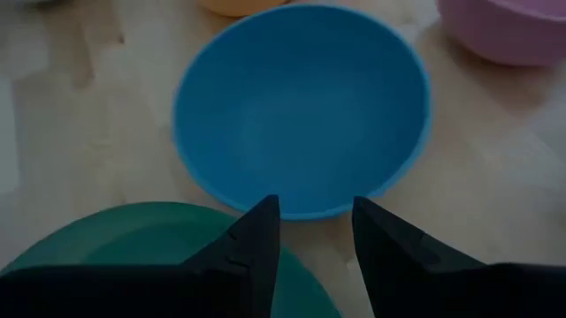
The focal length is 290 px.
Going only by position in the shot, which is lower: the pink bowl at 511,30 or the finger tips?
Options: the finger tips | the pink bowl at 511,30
the finger tips
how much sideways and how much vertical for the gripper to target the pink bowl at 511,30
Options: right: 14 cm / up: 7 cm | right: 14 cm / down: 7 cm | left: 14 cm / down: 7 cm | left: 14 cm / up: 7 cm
right: 14 cm / up: 7 cm
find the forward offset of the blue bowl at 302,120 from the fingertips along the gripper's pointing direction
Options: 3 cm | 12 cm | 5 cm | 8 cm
12 cm
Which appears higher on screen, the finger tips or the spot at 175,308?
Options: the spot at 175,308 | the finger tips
the finger tips
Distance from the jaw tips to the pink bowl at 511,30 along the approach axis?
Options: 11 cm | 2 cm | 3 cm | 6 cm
11 cm
